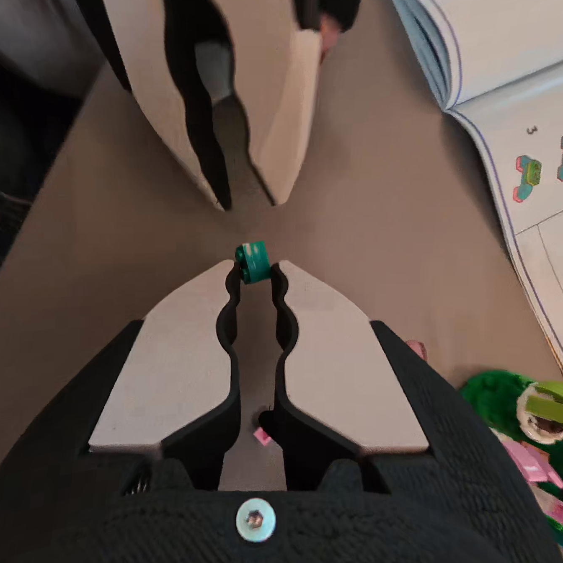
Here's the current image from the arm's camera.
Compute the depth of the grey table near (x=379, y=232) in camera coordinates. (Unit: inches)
~7.2 in
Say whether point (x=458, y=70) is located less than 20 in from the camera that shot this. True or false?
true
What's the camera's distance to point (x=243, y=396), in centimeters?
~16.6 cm
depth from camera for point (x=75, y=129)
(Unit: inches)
~6.3 in
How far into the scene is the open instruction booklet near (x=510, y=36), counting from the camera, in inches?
~7.3 in
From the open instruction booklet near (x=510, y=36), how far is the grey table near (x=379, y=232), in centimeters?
~12.2 cm
